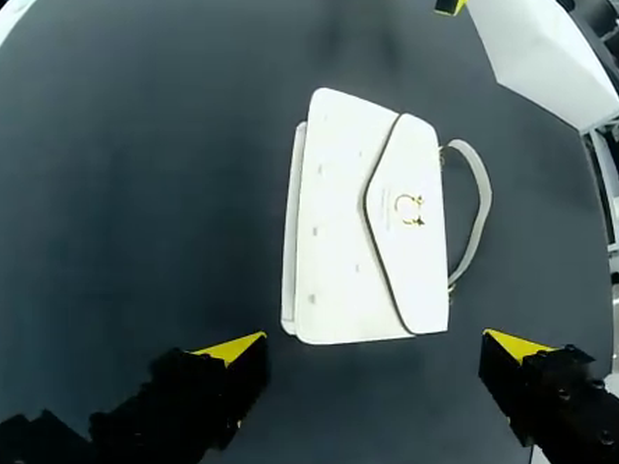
The image puts the small gold clasp seen at (407, 209) at a depth of 22.0 cm.
Between the surface at (271, 435) and the surface at (219, 6), the lens is nearest to the surface at (271, 435).
The extra depth of the surface at (547, 145) over the surface at (466, 463) is 15.4 cm.
